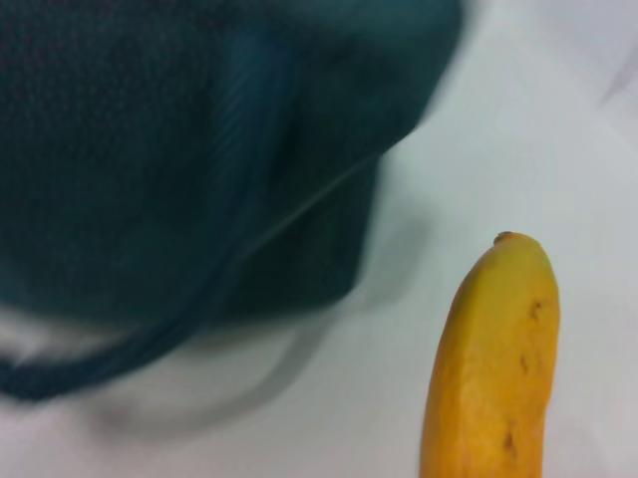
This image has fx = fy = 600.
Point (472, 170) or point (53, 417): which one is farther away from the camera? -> point (472, 170)
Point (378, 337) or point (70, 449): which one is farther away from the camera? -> point (378, 337)
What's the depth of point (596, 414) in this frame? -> 31.6 cm
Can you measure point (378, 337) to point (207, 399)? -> 9.5 cm
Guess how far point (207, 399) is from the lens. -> 29.5 cm
